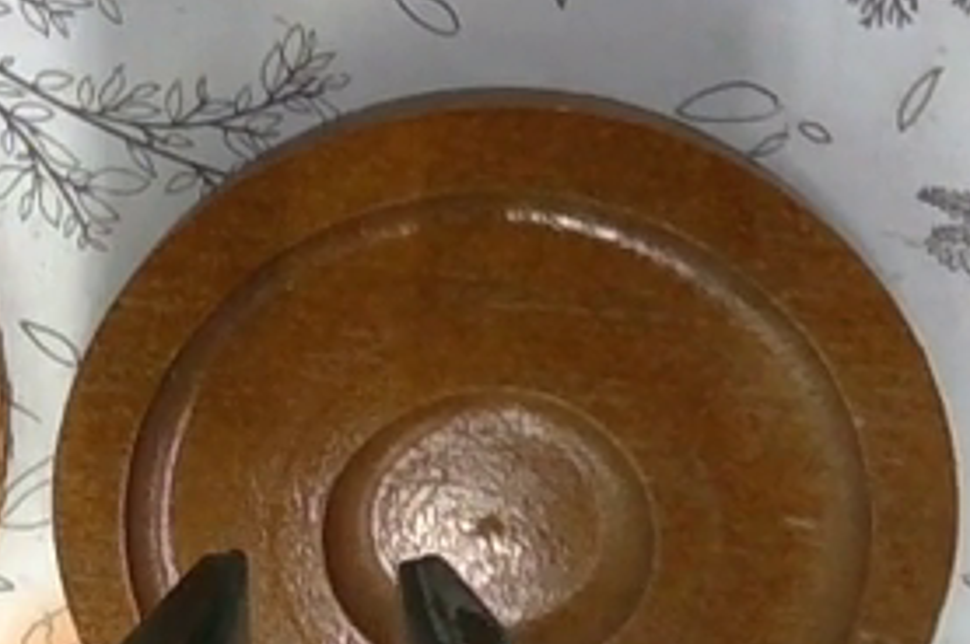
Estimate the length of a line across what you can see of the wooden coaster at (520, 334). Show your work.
Real size ≈ 10.6 cm
Opposite edges: (65, 567), (932, 385)
Size in the image = sqrt((932 - 65)^2 + (567 - 385)^2) = 886 px
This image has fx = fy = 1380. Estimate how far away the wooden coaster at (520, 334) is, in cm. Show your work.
Depth = focal length * real size / size in the image = 1380 * 10.6 / 886 = 16.5 cm
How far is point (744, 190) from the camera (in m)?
0.148
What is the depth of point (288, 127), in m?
0.162
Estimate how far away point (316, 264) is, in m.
0.158
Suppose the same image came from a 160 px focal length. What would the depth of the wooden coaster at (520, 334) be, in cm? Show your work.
Depth = focal length * real size / size in the image = 160 * 10.6 / 886 = 1.9 cm
